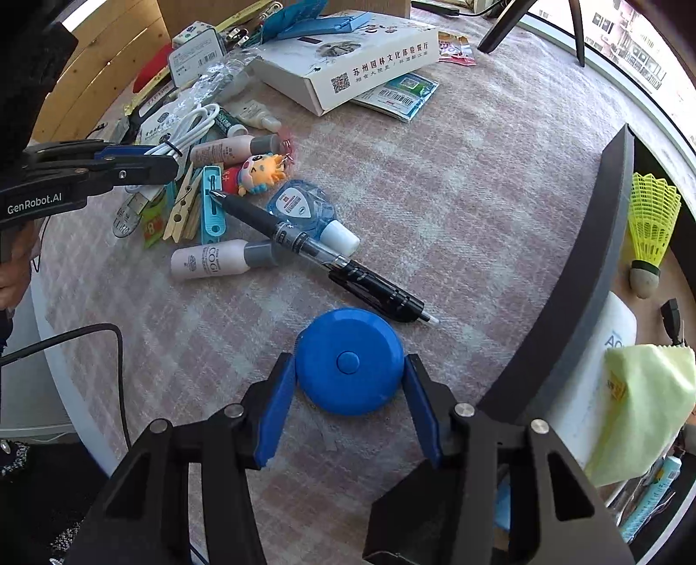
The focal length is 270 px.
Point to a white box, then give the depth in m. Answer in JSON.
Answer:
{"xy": [348, 70], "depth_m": 0.145}

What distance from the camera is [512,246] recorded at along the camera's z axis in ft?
0.458

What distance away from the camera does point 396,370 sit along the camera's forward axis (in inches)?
4.49

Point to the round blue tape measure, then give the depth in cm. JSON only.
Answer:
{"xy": [350, 361], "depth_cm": 11.5}

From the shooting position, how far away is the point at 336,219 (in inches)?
6.14

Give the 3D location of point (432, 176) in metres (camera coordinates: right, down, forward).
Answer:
(0.054, -0.073, 0.155)

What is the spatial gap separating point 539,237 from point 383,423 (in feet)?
0.487

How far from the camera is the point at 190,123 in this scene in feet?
0.532

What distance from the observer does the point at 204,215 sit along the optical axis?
0.158 meters

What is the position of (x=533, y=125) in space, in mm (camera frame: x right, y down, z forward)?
(154, -137, 151)

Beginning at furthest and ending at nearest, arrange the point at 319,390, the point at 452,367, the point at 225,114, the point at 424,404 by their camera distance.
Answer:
the point at 225,114, the point at 452,367, the point at 319,390, the point at 424,404

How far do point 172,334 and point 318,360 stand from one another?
12.6cm

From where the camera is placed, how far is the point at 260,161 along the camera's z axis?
0.162 metres

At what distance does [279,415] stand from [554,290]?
0.163m

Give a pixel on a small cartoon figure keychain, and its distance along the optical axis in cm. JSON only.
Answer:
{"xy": [259, 172], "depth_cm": 16.1}

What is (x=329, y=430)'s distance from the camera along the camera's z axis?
0.138m

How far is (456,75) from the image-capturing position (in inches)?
6.69

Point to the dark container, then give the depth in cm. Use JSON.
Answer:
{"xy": [579, 278], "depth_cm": 12.5}

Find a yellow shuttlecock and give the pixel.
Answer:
(650, 217)

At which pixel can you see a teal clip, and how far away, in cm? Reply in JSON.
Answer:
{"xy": [211, 204], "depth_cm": 16.2}

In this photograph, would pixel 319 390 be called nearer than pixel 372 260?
Yes

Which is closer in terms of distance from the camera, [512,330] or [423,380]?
[423,380]

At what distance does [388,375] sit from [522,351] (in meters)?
0.082
